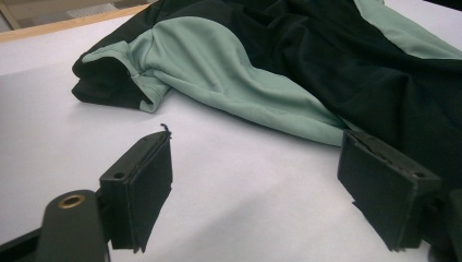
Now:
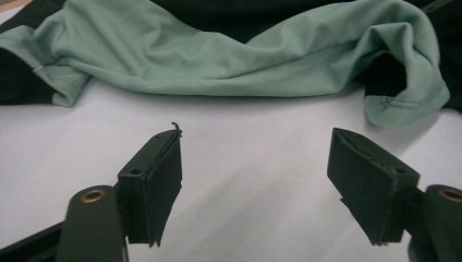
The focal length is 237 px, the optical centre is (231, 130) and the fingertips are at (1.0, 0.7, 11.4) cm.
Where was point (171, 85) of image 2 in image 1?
[247, 106]
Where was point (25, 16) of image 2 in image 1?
[122, 33]
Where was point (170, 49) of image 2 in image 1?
[248, 77]
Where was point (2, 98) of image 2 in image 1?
[96, 98]
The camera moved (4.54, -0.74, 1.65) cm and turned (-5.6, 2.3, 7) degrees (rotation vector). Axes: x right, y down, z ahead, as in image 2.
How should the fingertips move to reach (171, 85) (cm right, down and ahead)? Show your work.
Match in image 1: (247, 106)
Lens distortion: small
Corrected for the turn = (247, 106) rotated by (5.6, -2.3, -7) degrees = (233, 81)
Disparity in x = 233 - 171 = 62 px
Pixels from centre = 233 - 231 = 2 px
Depth = (focal length * move right - pixels from centre * move ahead) / disparity = (237 * 4.54 - 2 * 1.65) / 62 = (1075.98 - 3.3) / 62 = 1072.68 / 62 = 17.3 cm
Right of the camera = (x - centre x) * depth / focal length = (171 - 231) * 17.3 / 237 = -4.4 cm
Down from the camera = (y - centre y) * depth / focal length = (85 - 130) * 17.3 / 237 = -3.3 cm
From the fingertips = (right, down, depth) - fingertips = (-4.4, -3.3, 17.3) - (1.0, 0.7, 11.4) = (-5.4, -4.0, 5.9) cm
If I closed now, would that point be between the fingertips? no
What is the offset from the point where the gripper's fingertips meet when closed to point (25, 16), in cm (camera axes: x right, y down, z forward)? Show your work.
Match in image 1: (122, 33)
Lens distortion: small
Corrected for the turn = (122, 33) rotated by (5.6, -2.3, -7) degrees = (92, 18)
Disparity in x = 92 - 25 = 67 px
Pixels from centre = 92 - 231 = -139 px
Depth = (focal length * move right - pixels from centre * move ahead) / disparity = (237 * 4.54 - (-139) * 1.65) / 67 = (1075.98 - (-229.35)) / 67 = 1305.33 / 67 = 19.5 cm
Right of the camera ≈ -17.1 cm
Down from the camera ≈ -9.5 cm
From the fingertips = (right, down, depth) - fingertips = (-17.1, -9.5, 19.5) - (1.0, 0.7, 11.4) = (-18.1, -10.2, 8.1) cm
If I closed now, would that point be between the fingertips? no
